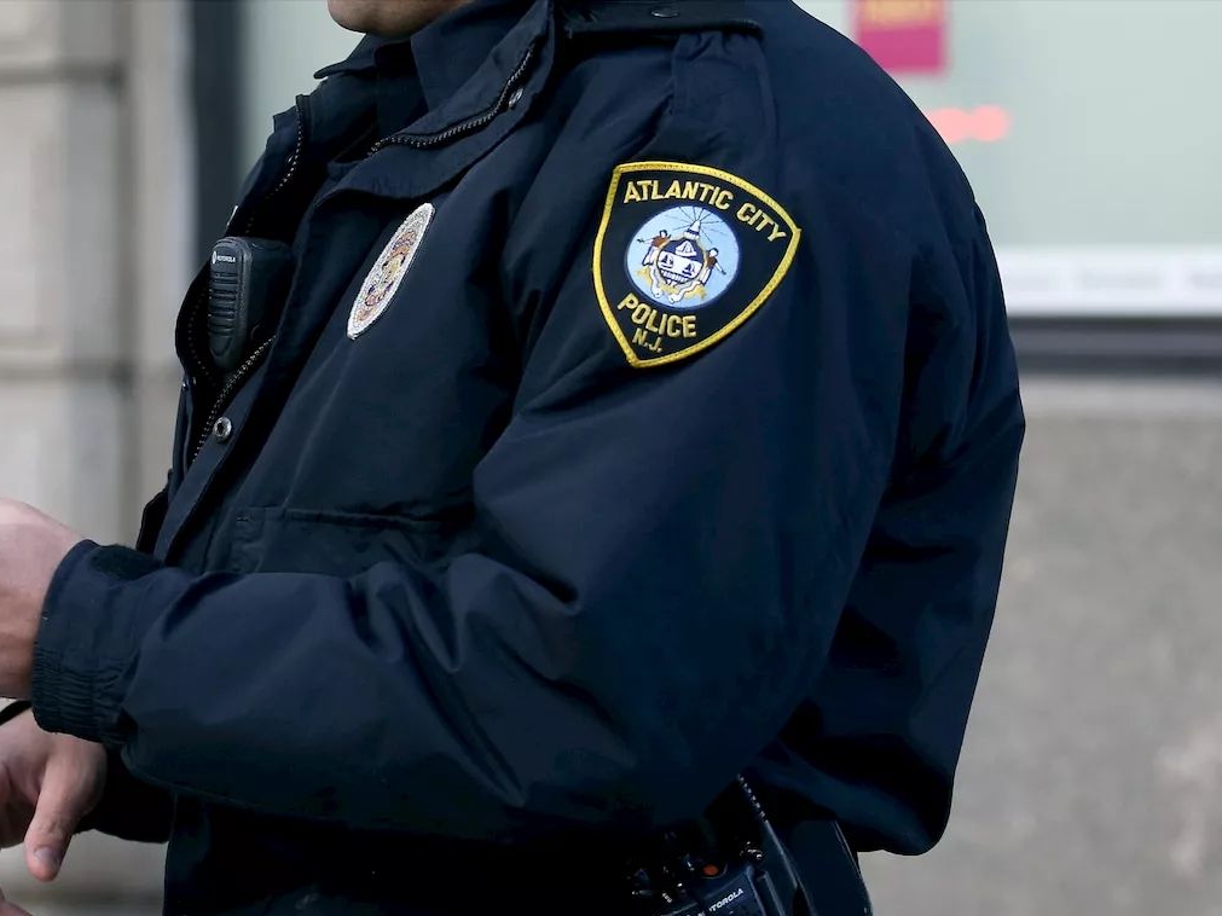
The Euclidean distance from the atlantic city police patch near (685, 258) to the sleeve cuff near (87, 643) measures 0.4 m.
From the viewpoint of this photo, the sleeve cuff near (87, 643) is 1.3 m away.
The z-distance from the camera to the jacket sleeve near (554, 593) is 1.2 m.
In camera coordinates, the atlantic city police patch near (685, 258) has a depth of 1.3 m.
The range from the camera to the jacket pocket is 1.4 m.
